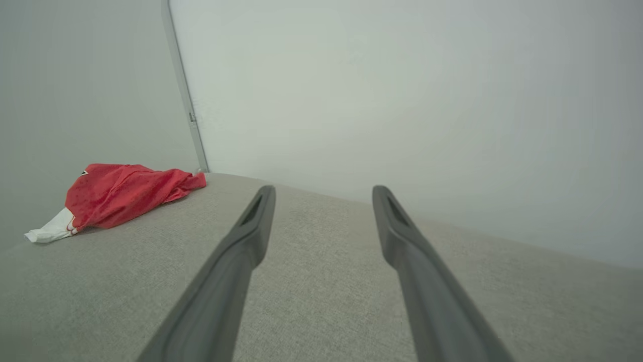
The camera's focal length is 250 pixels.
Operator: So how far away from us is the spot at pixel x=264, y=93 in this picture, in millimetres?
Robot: I'd say 718 mm.
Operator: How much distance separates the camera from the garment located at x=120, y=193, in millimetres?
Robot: Looks like 402 mm.
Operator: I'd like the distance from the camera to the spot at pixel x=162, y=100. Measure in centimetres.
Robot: Its depth is about 82.9 cm.
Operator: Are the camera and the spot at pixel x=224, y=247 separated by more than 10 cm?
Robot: no
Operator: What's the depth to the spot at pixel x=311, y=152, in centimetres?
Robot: 69.6 cm.
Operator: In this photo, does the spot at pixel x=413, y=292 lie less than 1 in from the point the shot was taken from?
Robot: no
